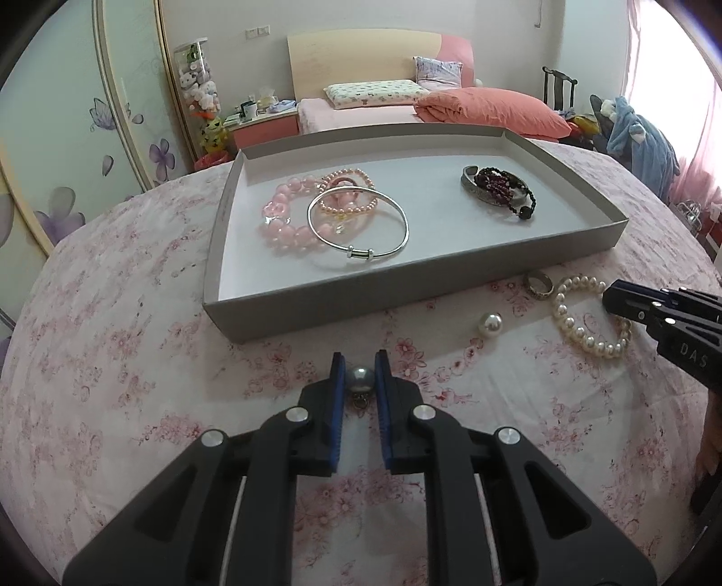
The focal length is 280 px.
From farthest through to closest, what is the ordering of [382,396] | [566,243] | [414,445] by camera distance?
[566,243], [382,396], [414,445]

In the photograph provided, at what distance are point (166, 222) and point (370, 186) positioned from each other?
20.7 centimetres

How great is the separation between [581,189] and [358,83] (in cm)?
194.6

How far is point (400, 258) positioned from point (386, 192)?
3.18 inches

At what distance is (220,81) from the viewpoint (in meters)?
1.355

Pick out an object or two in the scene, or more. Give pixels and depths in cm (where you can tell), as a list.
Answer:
- silver bangle [358,225]
- metal ring [538,285]
- metal cuff [471,182]: 21.4 cm
- pearl earring [359,378]: 11.6 cm
- grey tray [406,297]: 14.1 cm

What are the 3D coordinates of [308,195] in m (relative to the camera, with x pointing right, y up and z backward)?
(-0.043, 0.083, -0.221)

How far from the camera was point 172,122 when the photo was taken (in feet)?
4.305

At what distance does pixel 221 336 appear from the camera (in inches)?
5.55

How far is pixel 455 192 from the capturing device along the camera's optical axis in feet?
0.726

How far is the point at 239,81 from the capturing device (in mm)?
1414

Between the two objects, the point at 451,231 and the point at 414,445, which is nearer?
the point at 414,445

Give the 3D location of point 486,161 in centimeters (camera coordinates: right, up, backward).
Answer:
(14.5, 15.2, -26.8)

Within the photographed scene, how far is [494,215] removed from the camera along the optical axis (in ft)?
0.656

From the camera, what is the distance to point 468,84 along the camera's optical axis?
167.6cm

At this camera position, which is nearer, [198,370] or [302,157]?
[198,370]

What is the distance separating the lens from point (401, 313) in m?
0.146

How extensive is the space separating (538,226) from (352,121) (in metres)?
1.347
